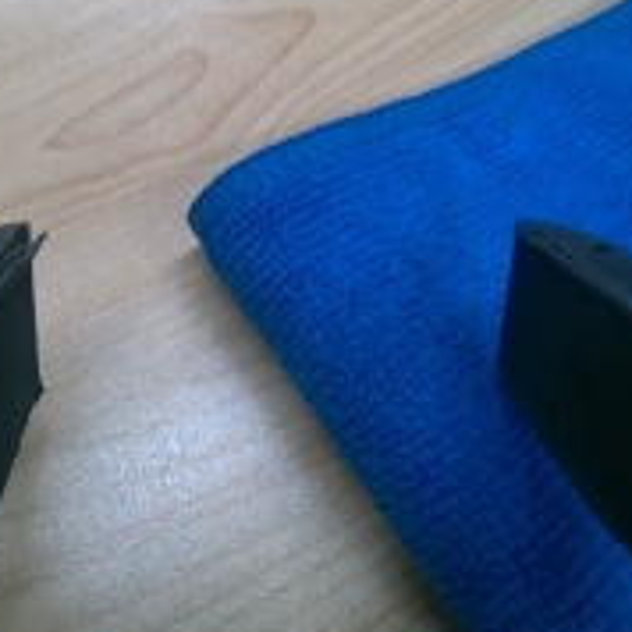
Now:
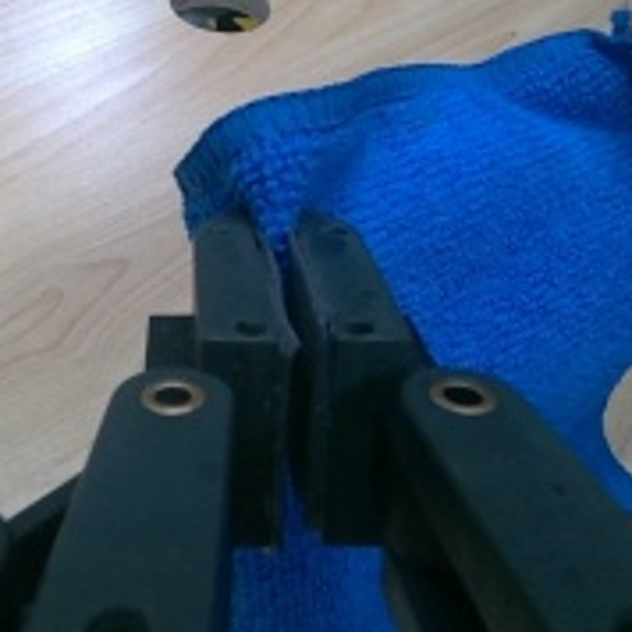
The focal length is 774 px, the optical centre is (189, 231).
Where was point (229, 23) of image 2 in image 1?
out of view
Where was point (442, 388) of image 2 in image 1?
on the gripper
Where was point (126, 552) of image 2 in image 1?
on the gripper
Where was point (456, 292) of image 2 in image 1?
moved
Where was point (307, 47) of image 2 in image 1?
out of view
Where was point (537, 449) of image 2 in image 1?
on the gripper
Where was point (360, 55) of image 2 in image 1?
out of view
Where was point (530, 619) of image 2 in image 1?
on the gripper
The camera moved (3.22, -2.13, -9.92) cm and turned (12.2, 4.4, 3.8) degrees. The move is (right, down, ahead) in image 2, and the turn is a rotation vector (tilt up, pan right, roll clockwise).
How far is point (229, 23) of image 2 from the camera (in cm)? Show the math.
Match in image 1: out of view, so can't triangulate
Depth: about 36.8 cm
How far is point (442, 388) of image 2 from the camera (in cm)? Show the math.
Match in image 1: it moves with the camera, so can't triangulate
Depth: about 6.9 cm
